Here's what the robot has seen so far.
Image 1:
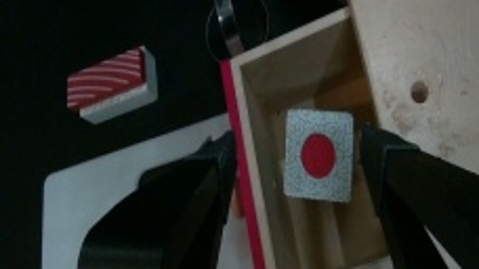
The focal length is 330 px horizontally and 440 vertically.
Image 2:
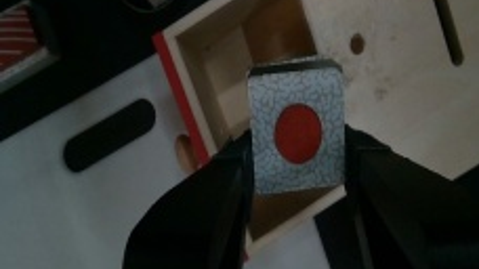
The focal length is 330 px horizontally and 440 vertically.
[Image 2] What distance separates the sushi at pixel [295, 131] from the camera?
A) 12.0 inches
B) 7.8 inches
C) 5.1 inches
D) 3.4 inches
C
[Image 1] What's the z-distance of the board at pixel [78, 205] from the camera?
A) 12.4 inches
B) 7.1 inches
A
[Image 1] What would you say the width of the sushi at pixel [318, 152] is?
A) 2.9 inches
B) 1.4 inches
B
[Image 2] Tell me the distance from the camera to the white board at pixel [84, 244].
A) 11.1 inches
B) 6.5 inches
A
